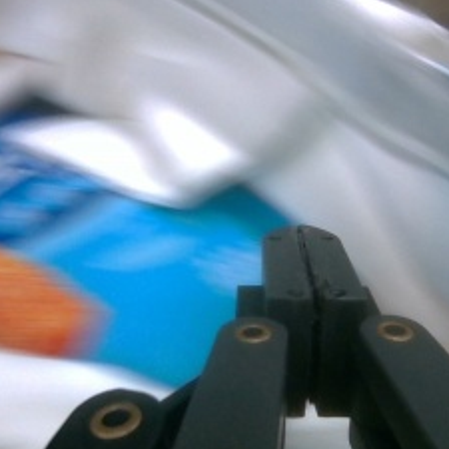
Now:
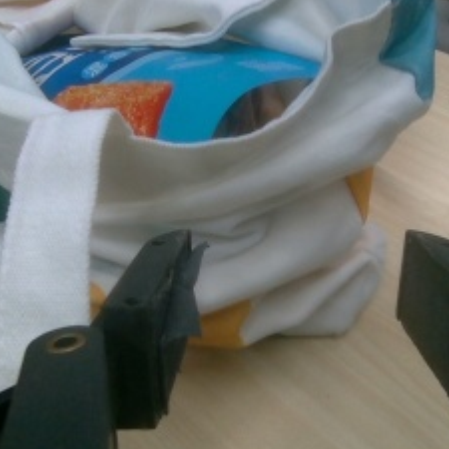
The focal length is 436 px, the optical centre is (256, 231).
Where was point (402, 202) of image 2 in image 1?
hidden
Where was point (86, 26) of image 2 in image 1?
[52, 103]
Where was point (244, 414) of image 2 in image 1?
out of view
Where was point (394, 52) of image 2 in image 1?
hidden
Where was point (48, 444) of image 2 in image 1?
on the gripper
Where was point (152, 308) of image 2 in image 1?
on the gripper
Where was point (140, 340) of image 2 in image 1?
on the gripper
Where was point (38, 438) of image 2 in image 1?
on the gripper
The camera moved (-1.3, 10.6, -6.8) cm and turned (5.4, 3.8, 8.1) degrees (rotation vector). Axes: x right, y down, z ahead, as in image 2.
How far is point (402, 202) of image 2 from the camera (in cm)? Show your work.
Same point in image 1: hidden, so can't triangulate
Depth ≈ 29.9 cm
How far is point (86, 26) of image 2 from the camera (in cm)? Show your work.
Same point in image 1: (52, 103)
Lens distortion: small
Corrected for the turn = (52, 103) rotated by (-5.4, -3.8, -8.1) degrees = (7, 175)
Shift in y = 175 - 26 = 149 px
Pixels from centre = 175 - 231 = -56 px
Depth = (focal length · move down - pixels from centre · move ahead) / shift = (436 · 10.6 - (-56) · (-6.8)) / 149 = (4621.6 - 380.8) / 149 = 4240.8 / 149 = 28.5 cm
